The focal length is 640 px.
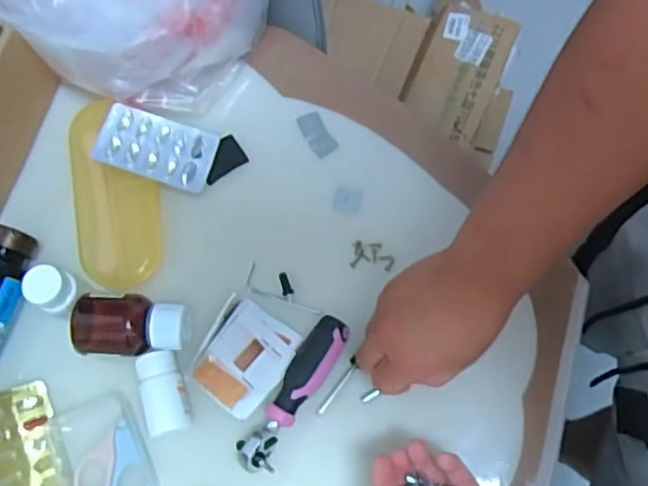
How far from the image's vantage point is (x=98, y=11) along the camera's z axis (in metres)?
0.50

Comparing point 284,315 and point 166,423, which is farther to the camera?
point 284,315

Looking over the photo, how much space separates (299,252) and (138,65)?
0.19 m

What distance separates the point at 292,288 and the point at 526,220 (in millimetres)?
211

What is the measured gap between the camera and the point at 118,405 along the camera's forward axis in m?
0.49

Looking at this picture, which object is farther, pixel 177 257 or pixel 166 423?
pixel 177 257

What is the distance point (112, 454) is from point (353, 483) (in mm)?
180

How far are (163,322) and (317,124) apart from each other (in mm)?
213

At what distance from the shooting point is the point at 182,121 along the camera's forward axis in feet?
1.80

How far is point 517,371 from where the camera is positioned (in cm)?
48.2

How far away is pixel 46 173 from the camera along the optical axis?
0.57 metres

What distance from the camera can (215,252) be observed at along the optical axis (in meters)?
0.52

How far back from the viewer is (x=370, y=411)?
478mm

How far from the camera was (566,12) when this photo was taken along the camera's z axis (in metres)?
1.41

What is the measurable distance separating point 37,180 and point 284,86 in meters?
0.70

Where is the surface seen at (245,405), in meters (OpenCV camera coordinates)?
(-0.059, 0.122, 0.484)

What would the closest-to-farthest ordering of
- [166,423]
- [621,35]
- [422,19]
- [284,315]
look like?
[621,35], [166,423], [284,315], [422,19]

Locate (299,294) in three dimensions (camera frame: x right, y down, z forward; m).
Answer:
(-0.019, 0.041, 0.512)

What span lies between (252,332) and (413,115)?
2.279 ft

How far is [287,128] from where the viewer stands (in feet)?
1.83

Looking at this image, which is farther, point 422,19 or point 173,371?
point 422,19

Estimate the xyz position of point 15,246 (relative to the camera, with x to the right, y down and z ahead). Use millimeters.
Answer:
(-236, 3, 495)

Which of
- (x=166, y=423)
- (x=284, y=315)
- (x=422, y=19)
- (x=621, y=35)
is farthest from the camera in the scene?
(x=422, y=19)
